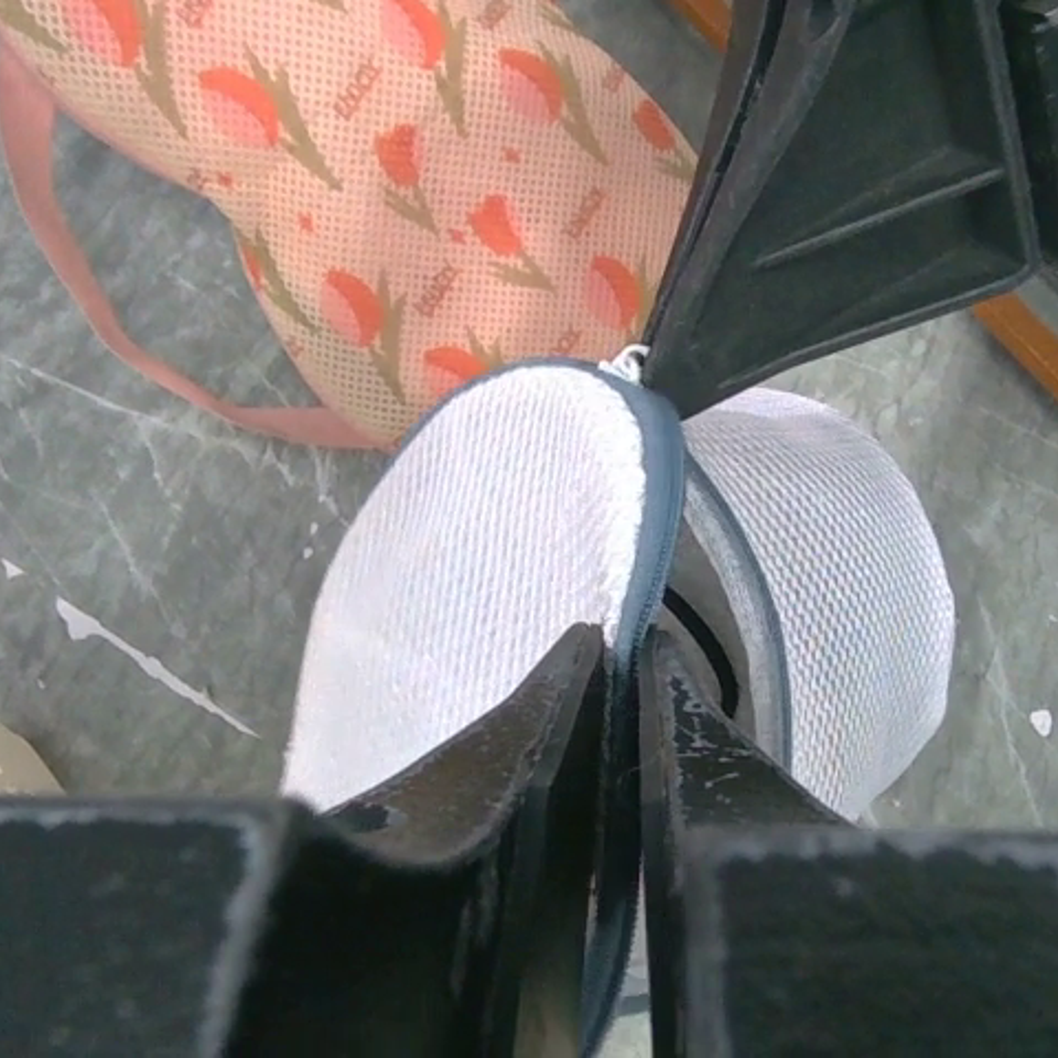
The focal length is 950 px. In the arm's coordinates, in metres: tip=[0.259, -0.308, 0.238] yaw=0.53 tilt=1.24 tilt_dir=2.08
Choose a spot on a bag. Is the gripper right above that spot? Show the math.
Bag: at (441, 166)
Where the gripper would land: (624, 786)
Gap right in the image ≈ -0.072 m
Gap up in the image ≈ 0.215 m
Image right, in the arm's axes = (cos(yaw), sin(yaw)) = (cos(0.53), sin(0.53)) = (0.863, 0.506)
Image up, in the arm's axes = (-sin(yaw), cos(yaw)) = (-0.506, 0.863)
Move = gap right * image right + gap up * image up = -0.072 * (0.863, 0.506) + 0.215 * (-0.506, 0.863) = (-0.171, 0.149) m
Target = tip + move = (0.259, -0.308) + (-0.171, 0.149) = (0.088, -0.159) m
Distance to move = sqrt((-0.171)^2 + 0.149^2) = 0.227 m
Lined up (within 0.02 m)? 0.227 >= 0.02, so no
